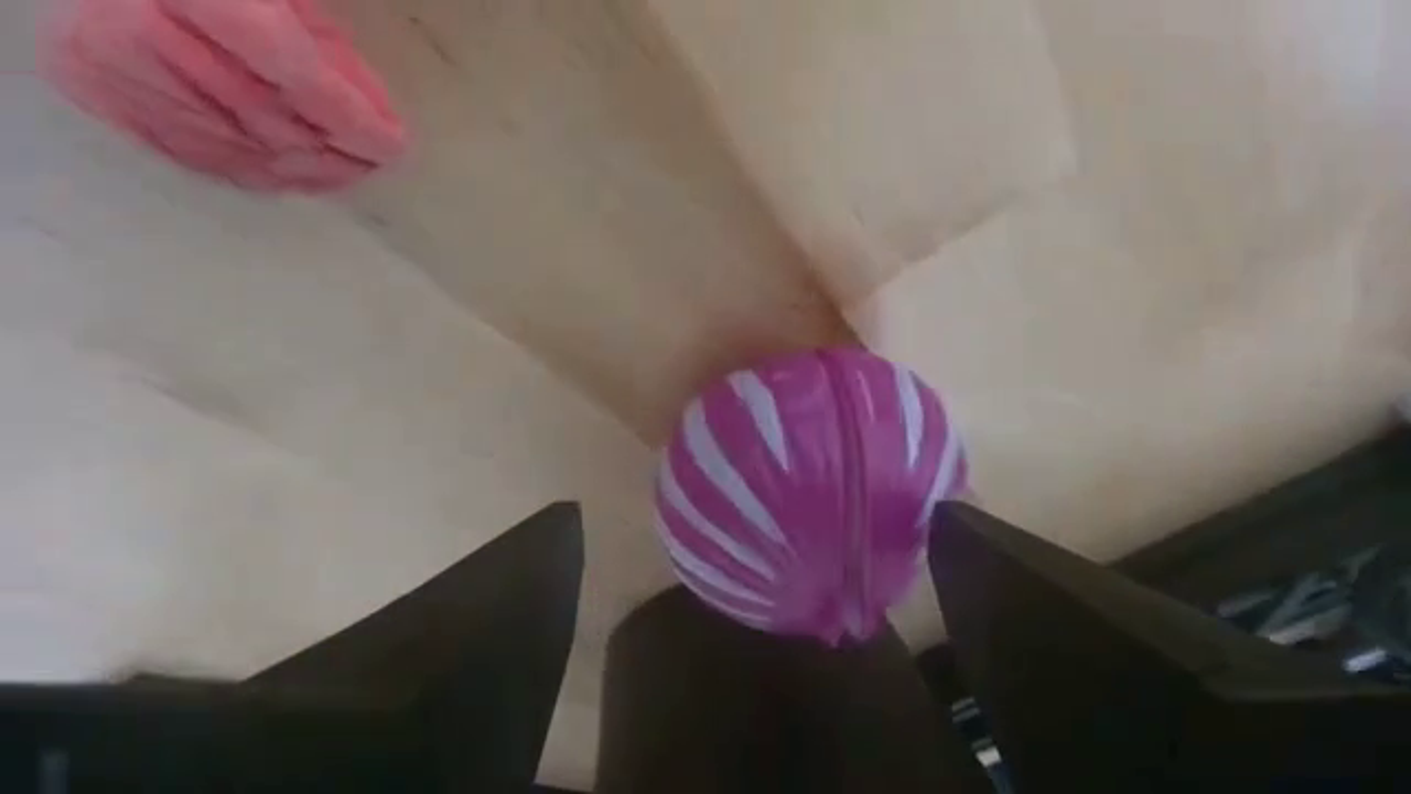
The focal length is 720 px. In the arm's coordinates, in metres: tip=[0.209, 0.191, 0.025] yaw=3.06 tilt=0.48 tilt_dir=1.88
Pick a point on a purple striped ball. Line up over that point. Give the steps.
Purple striped ball: pixel (810, 490)
Spot straight below the gripper: (767, 524)
Error right in the image ≈ 0.005 m
Error up in the image ≈ 0.009 m
Image right, in the arm's axes = (cos(yaw), sin(yaw)) = (cos(3.06), sin(3.06)) = (-0.997, 0.082)
Image up, in the arm's axes = (-sin(yaw), cos(yaw)) = (-0.082, -0.997)
Move = error right × image right + error up × image up = 0.005 × (-0.997, 0.082) + 0.009 × (-0.082, -0.997) = (-0.006, -0.009) m
New position = tip + move = (0.209, 0.191) + (-0.006, -0.009) = (0.203, 0.182) m
Distance to move = √((-0.006)² + (-0.009)²) = 0.011 m
Already lined up (within 0.02 m)? 0.011 < 0.02, so yes
